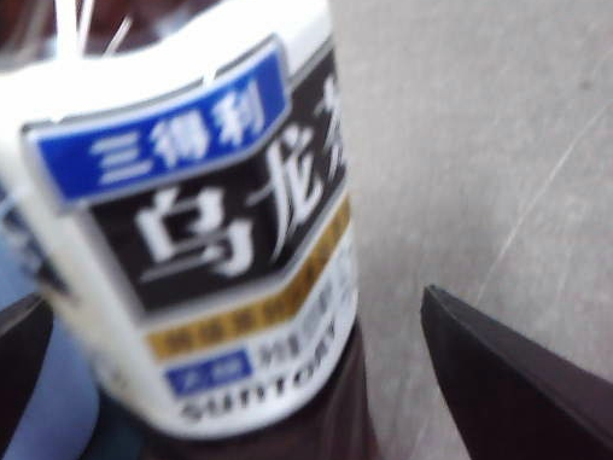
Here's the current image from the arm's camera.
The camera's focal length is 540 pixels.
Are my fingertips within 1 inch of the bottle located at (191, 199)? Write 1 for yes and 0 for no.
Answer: 0
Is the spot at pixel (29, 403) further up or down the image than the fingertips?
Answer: down
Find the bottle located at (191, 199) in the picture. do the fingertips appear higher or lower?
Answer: lower
